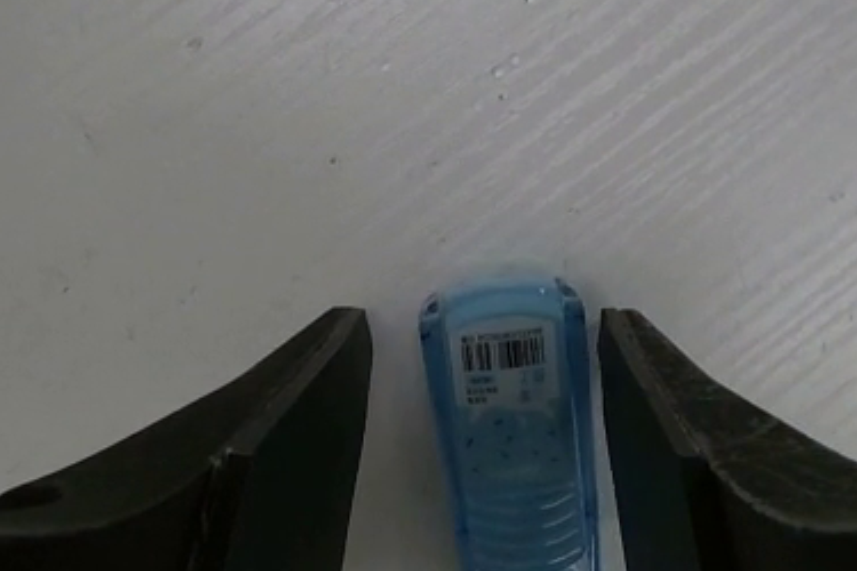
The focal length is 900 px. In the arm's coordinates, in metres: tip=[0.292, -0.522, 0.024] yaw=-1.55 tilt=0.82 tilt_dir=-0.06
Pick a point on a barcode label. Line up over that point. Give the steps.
Barcode label: at (506, 350)
Going straight down, the gripper lands at: (480, 324)
Offset right in the picture ≈ 0.004 m
Offset up in the picture ≈ -0.002 m
Picture right, in the arm's axes = (cos(yaw), sin(yaw)) = (cos(-1.55), sin(-1.55)) = (0.021, -1.000)
Picture up, in the arm's axes = (-sin(yaw), cos(yaw)) = (1.000, 0.021)
Move = offset right * picture right + offset up * picture up = 0.004 * (0.021, -1.000) + (-0.002) * (1.000, 0.021) = (-0.002, -0.004) m
Target = tip + move = (0.292, -0.522) + (-0.002, -0.004) = (0.290, -0.526) m
Length of the move = sqrt((-0.002)^2 + (-0.004)^2) = 0.004 m
Already lined up (within 0.02 m)? 0.004 < 0.02, so yes
